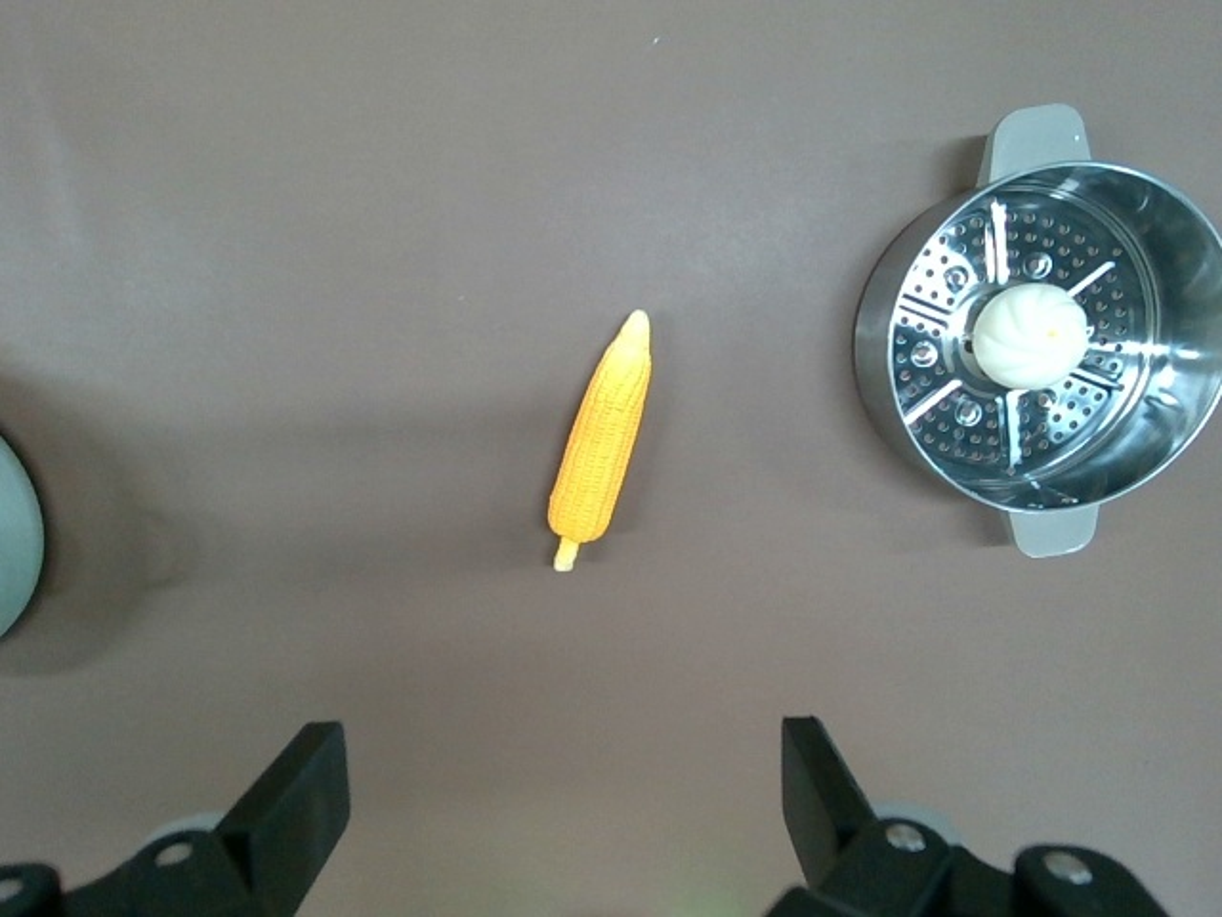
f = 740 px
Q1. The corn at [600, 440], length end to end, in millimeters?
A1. About 211 millimeters.

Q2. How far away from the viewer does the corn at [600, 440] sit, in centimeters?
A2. About 55.4 centimeters.

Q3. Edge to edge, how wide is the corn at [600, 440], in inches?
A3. About 1.8 inches.

